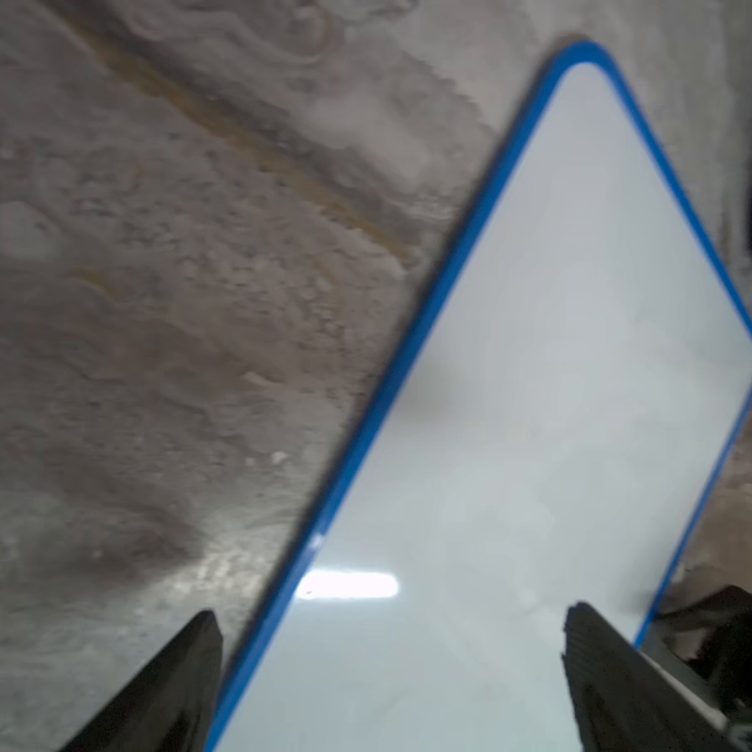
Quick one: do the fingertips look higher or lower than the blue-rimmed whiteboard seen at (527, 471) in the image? Lower
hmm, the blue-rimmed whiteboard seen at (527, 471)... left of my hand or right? Right
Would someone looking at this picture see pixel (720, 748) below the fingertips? Yes
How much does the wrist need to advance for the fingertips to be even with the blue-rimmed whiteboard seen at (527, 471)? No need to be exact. 3in
